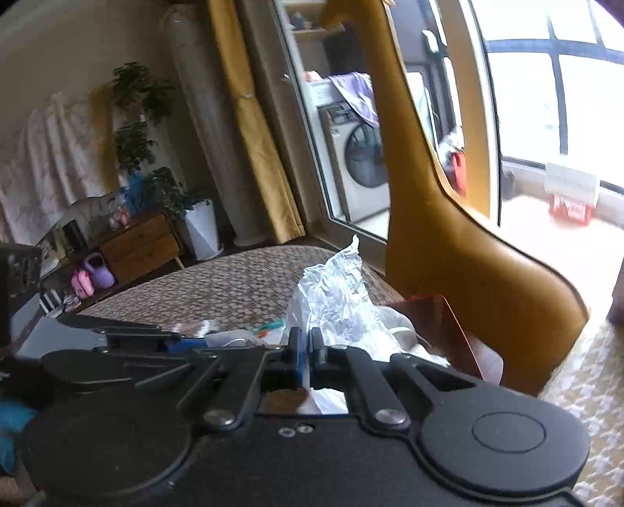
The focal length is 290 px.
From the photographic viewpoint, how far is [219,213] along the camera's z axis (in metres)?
1.997

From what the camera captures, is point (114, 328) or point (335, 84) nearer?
point (114, 328)

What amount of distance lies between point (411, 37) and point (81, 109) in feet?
8.373

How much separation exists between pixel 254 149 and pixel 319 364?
5.399 ft

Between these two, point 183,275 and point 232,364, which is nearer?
point 232,364

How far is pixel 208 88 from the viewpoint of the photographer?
4.723ft

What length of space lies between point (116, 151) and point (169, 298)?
152.4 cm

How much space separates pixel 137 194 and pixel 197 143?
1.810 ft

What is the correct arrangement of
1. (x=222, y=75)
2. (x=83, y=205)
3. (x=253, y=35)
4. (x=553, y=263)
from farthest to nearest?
1. (x=83, y=205)
2. (x=222, y=75)
3. (x=253, y=35)
4. (x=553, y=263)

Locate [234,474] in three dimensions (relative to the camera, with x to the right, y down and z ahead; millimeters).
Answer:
(-12, 37, 40)

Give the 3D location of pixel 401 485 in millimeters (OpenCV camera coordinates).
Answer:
(17, 38, 37)

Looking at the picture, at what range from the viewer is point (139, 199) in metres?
1.775

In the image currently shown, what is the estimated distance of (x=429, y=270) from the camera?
0.689 meters

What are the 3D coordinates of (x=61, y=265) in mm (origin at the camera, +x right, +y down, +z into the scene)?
(-1752, 4, 1527)

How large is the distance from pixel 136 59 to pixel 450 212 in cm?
207.7

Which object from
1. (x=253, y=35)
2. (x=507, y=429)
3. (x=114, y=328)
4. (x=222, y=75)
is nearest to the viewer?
(x=507, y=429)

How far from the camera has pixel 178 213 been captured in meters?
1.690

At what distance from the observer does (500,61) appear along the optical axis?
1383mm

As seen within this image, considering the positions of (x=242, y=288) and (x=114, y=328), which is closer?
(x=114, y=328)

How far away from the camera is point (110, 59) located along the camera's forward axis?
1.263 m

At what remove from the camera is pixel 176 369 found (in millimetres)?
77

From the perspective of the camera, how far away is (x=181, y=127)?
164.7 cm

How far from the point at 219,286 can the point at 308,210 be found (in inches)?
47.68
